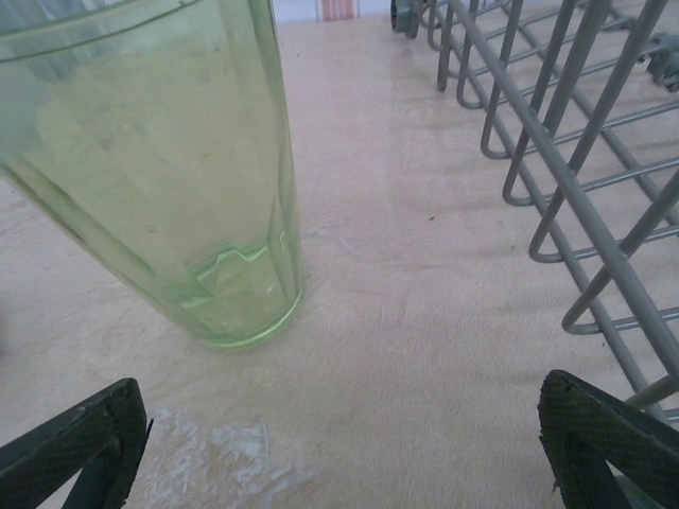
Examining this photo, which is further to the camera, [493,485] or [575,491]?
[493,485]

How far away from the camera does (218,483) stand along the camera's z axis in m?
0.149

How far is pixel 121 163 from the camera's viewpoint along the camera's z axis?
89mm

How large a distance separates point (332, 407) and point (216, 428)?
46 mm

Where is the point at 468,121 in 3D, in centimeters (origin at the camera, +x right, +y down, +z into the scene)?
(8.4, -8.2, 25.9)

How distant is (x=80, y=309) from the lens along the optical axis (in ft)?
0.661

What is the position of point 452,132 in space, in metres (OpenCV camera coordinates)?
(0.072, -0.074, 0.254)

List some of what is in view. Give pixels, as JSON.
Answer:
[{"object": "yellow-green cup", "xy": [159, 159]}]

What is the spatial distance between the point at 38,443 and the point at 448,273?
0.163 meters

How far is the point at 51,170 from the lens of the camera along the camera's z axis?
0.280ft

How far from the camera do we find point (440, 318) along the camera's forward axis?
0.179m

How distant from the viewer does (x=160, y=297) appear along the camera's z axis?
136 millimetres

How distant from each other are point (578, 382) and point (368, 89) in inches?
10.00

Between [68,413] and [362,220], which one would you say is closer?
[68,413]

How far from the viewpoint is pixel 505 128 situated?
0.816 ft

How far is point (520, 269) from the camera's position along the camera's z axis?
0.623 ft

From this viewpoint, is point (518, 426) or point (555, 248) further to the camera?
point (555, 248)

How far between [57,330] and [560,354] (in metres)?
0.225
